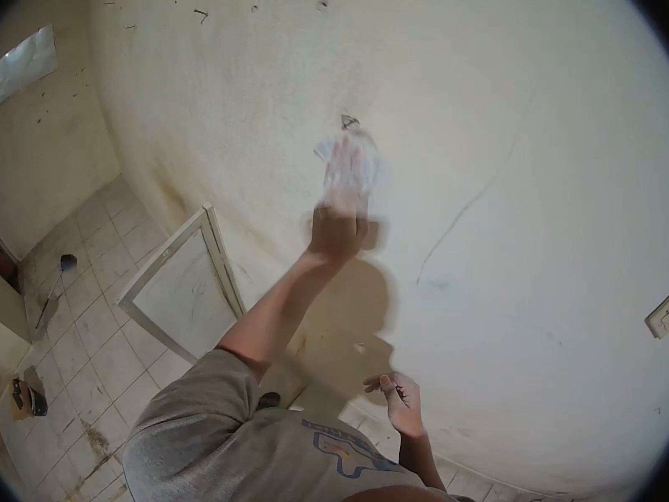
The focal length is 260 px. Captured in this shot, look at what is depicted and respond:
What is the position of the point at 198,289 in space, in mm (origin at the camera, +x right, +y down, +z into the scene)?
(-515, 148, 878)

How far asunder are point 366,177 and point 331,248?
4.36 inches

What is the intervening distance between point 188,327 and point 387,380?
2.742ft

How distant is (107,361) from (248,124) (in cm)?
156.8

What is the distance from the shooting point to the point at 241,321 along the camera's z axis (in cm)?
38.1

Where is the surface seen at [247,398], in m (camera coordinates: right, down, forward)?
(-0.114, 0.196, 0.287)

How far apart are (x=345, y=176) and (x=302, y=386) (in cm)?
128.3

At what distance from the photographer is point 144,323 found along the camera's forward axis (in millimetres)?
592

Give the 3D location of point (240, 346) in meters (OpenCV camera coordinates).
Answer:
(-0.150, 0.154, 0.376)

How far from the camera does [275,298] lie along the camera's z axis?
1.230ft

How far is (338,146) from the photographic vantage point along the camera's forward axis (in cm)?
34.0

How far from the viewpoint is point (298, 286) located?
36.8 centimetres

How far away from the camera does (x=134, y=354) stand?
1074mm

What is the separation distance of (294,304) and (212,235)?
60.1cm

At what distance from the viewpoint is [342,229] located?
0.347 m

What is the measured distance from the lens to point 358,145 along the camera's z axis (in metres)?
0.320

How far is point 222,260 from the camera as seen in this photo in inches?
37.33
